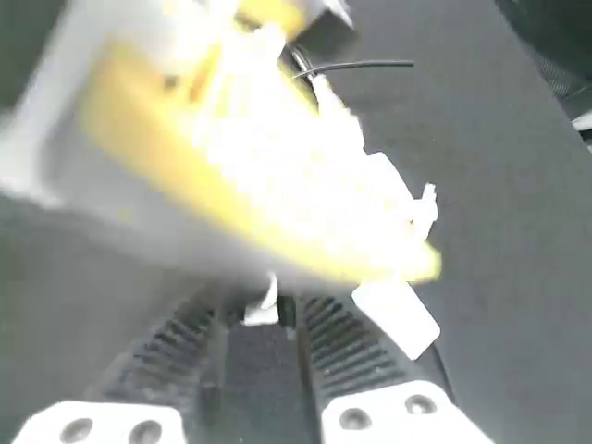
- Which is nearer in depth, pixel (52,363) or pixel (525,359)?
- pixel (52,363)
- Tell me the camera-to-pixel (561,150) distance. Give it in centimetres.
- 39.2 cm
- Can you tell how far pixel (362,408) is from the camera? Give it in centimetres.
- 7.6 cm
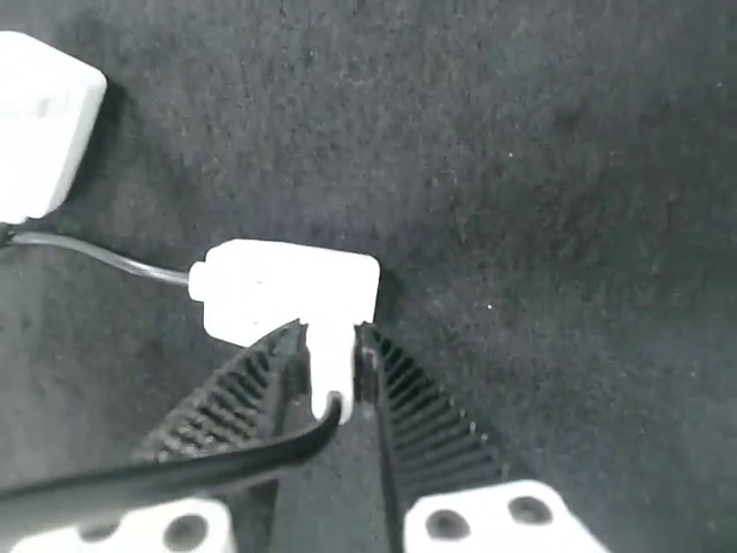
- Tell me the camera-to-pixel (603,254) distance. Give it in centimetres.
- 14.9 cm
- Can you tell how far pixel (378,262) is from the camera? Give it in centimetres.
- 16.3 cm
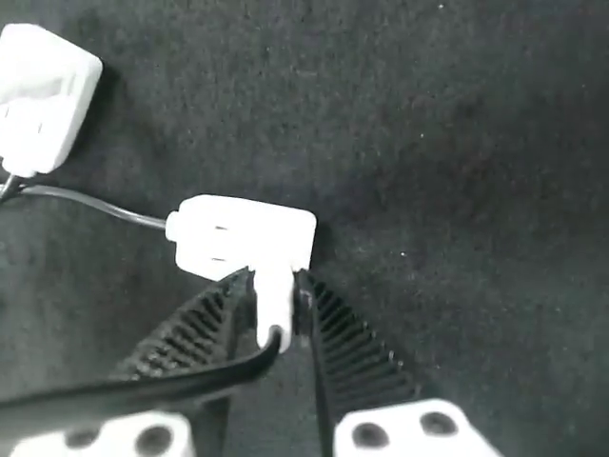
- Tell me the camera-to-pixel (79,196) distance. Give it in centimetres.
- 19.0 cm
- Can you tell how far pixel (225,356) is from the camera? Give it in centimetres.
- 9.4 cm
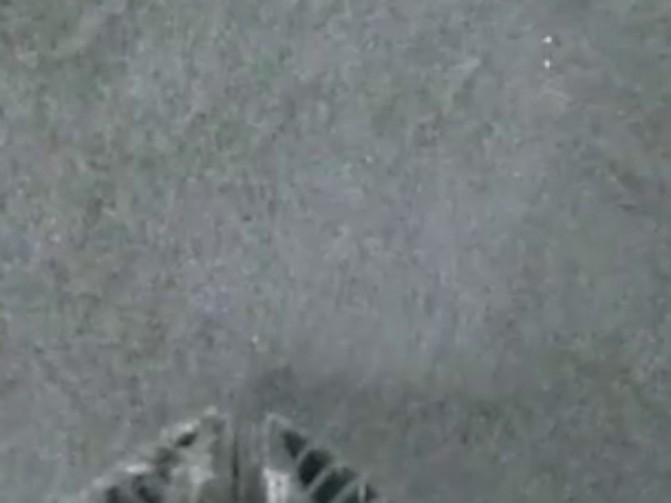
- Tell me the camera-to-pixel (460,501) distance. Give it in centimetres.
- 13.9 cm
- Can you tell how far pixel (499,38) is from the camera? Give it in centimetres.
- 14.7 cm
